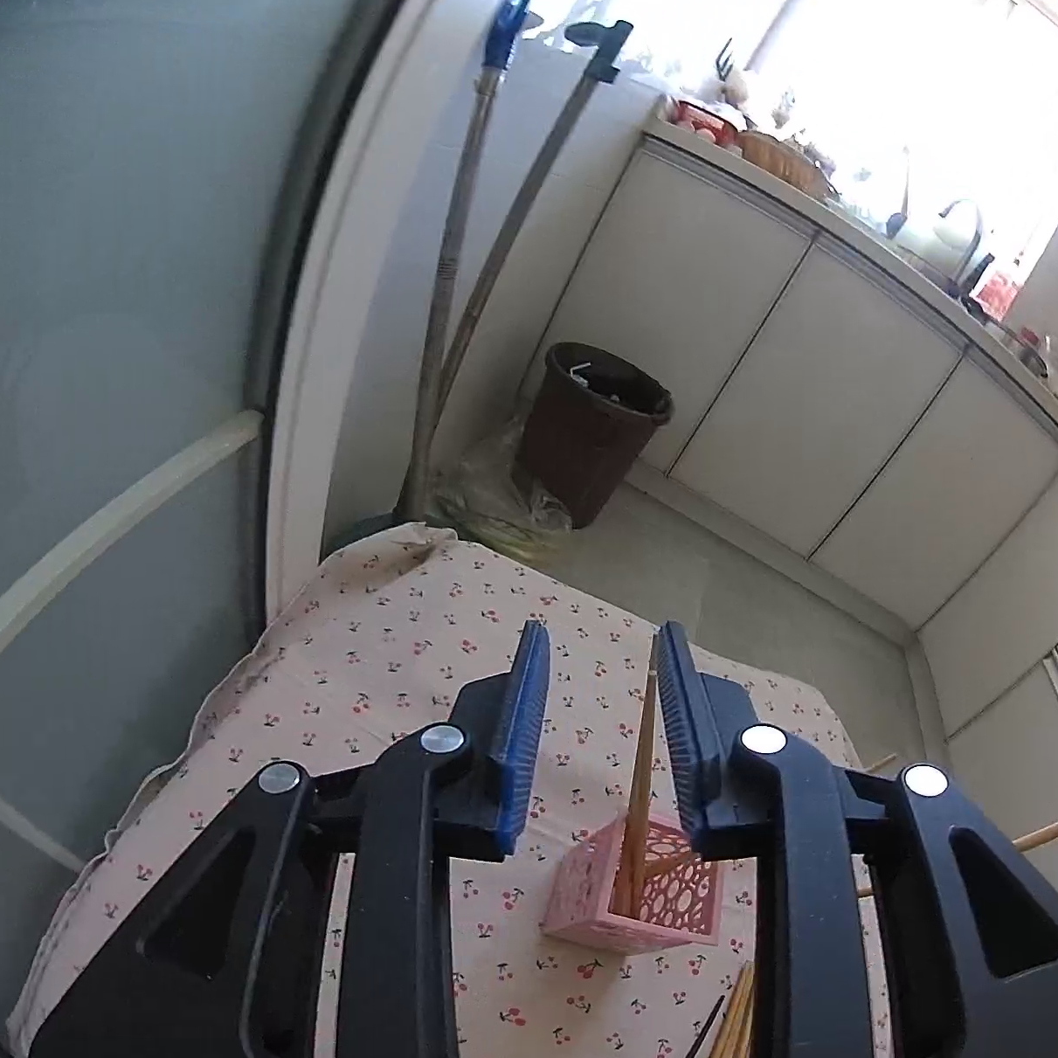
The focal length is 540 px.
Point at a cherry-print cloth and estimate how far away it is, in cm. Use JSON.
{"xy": [414, 611], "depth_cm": 44.7}
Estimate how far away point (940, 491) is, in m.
1.071
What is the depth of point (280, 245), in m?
0.206
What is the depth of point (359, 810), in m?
0.065
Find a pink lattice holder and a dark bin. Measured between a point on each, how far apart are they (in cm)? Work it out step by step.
Pink lattice holder: pixel (681, 911), depth ≈ 26.3 cm
Dark bin: pixel (584, 434), depth ≈ 92.9 cm
Offset across the image ≈ 38.5 cm
Depth offset = 92.9 − 26.3 = 66.6 cm
Total distance = √(offset across the image² + depth offset²) = √(38.5² + 66.6²) = 76.9 cm
